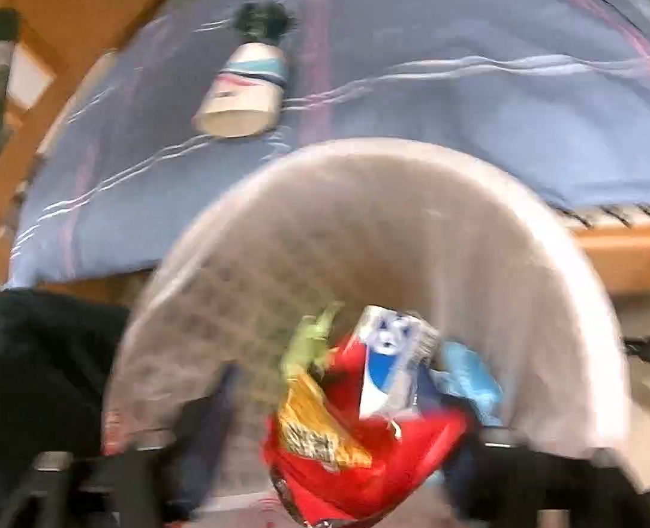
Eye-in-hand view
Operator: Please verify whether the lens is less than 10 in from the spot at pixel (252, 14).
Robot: No.
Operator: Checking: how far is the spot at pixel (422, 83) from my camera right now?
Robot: 11 in.
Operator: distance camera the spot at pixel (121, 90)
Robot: 21 in.
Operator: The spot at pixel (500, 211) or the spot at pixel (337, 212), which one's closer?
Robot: The spot at pixel (500, 211).
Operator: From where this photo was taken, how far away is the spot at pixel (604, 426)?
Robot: 3 in.
